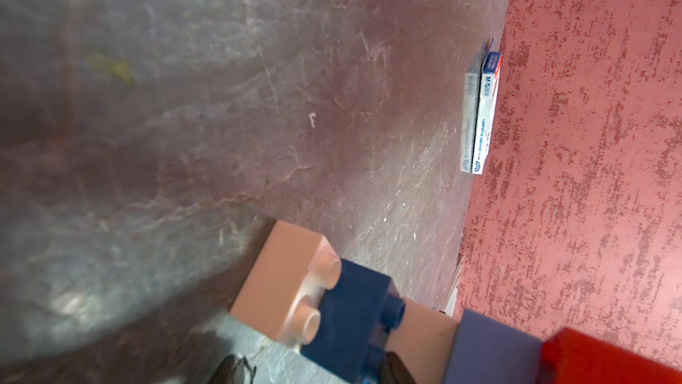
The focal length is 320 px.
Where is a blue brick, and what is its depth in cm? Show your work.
Location: (362, 308)
Opposite edges: (319, 309), (386, 336)
Span in the image = sqrt((386 - 319)^2 + (336 - 309)^2) = 72 px
True span ≈ 2.3 cm
Depth = focal length * true span / span in the image = 320 * 2.3 / 72 = 10.2 cm
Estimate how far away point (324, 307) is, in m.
0.10
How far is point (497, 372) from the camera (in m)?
0.08
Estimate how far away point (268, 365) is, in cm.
12.3
